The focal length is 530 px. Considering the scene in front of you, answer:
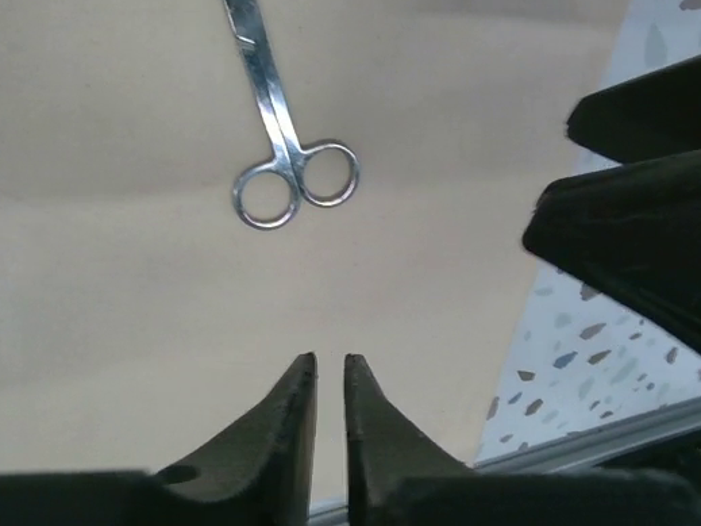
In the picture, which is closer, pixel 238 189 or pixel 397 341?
pixel 238 189

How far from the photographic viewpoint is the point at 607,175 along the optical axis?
9.0 cm

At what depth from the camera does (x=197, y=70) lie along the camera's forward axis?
0.595 ft

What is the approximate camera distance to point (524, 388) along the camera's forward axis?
350mm

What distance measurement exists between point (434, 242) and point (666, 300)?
0.165m

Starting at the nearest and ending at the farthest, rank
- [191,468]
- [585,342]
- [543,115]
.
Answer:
[191,468]
[543,115]
[585,342]

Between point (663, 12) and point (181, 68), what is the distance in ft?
0.708

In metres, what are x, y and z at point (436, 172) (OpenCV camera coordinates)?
(0.039, -0.040, 0.235)

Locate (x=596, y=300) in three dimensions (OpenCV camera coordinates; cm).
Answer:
(15.7, 2.4, 33.0)

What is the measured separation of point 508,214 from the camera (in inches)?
10.31

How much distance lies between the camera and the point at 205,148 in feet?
0.641

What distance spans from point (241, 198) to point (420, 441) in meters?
0.145

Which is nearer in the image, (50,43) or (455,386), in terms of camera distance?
(50,43)

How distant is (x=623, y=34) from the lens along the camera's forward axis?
23.8cm

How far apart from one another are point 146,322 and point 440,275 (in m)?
0.140

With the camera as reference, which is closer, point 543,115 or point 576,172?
point 543,115

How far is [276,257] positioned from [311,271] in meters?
0.018

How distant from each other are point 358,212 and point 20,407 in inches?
6.48

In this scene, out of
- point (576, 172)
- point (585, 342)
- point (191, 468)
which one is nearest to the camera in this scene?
point (191, 468)

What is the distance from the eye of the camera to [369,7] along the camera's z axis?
19.0cm

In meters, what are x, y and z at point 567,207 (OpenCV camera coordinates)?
(0.039, -0.010, 0.093)

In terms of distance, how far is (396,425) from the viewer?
93 mm

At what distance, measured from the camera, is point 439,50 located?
0.680 ft
